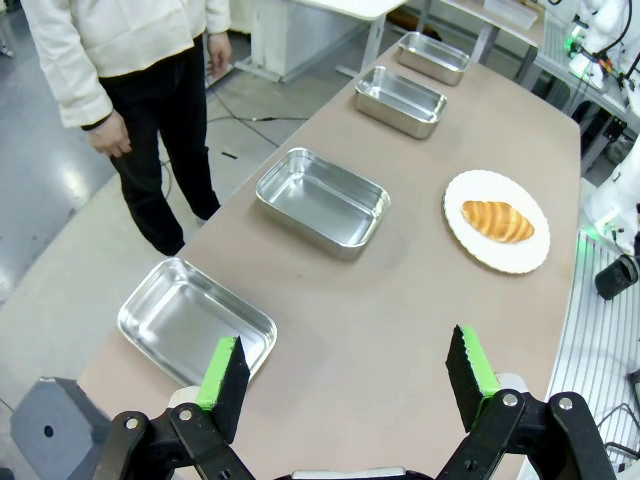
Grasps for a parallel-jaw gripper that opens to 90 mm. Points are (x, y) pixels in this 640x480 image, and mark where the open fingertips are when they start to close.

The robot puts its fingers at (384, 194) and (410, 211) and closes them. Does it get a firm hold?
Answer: No

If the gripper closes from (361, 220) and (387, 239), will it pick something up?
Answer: Yes

